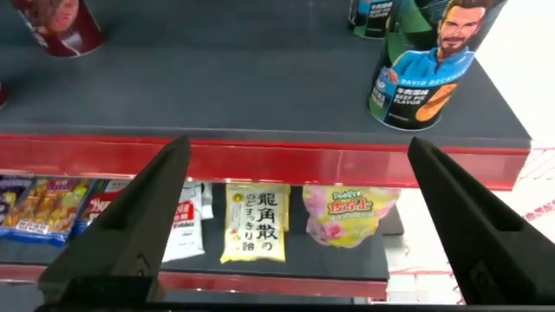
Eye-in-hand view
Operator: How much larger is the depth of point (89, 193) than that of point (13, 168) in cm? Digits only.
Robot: 43.3
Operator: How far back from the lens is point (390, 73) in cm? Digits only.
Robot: 22.2
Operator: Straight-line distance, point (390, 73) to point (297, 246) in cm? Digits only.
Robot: 53.6
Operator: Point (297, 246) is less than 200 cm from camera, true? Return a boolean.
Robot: true
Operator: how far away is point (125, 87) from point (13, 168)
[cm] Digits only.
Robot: 12.5
